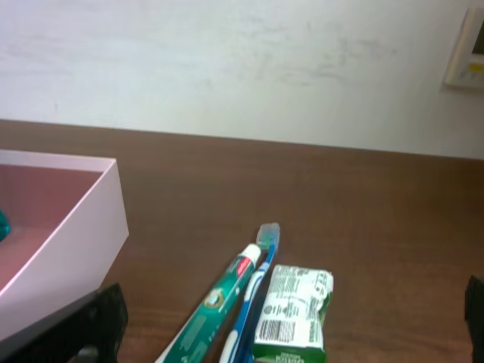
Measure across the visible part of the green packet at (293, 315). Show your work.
Actual span ≈ 4.9 cm
Edge pixels: (261, 312), (324, 318)
Span in pixels = √((324 - 261)² + (318 - 312)²) = 63 px
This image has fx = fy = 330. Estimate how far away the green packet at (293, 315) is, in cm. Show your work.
Distance = focal length × actual span / span in pixels = 330 × 4.9 / 63 = 25.7 cm
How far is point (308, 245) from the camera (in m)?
0.377
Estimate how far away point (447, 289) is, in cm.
34.0
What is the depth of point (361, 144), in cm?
64.0
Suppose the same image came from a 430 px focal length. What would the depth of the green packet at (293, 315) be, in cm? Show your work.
Distance = focal length × actual span / span in pixels = 430 × 4.9 / 63 = 33.4 cm
